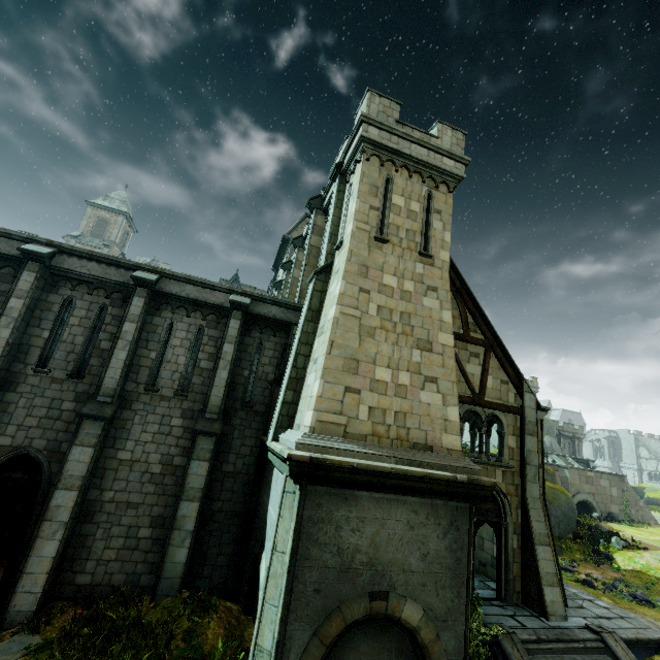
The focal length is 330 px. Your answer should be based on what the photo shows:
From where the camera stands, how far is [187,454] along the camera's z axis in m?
11.0

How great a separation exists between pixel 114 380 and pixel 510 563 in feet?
48.0

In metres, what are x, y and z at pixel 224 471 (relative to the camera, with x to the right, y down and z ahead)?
(-3.57, 4.79, 11.14)

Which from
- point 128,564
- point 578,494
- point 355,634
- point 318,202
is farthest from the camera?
point 578,494

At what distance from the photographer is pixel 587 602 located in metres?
12.2

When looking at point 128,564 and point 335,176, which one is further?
point 335,176

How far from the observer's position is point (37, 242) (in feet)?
35.7

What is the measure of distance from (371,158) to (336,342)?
651cm

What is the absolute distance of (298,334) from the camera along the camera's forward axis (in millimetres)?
10516

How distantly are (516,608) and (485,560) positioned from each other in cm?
265

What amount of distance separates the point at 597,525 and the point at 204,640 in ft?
96.3

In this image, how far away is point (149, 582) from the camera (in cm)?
966

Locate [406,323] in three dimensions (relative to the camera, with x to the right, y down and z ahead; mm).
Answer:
(2244, -196, 9641)

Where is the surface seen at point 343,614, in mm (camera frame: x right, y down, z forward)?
(284, 5788, 6723)

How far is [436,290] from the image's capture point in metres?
10.4

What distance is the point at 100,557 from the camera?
949 centimetres

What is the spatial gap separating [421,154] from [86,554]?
52.8 ft

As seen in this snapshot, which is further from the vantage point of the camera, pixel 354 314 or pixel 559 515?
pixel 559 515

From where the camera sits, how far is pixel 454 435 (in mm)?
9008

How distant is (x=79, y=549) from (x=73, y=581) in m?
0.77

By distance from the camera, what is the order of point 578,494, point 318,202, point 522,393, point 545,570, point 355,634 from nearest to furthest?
point 355,634 < point 545,570 < point 522,393 < point 318,202 < point 578,494

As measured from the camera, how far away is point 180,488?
392 inches

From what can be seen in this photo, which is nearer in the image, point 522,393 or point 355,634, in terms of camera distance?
point 355,634
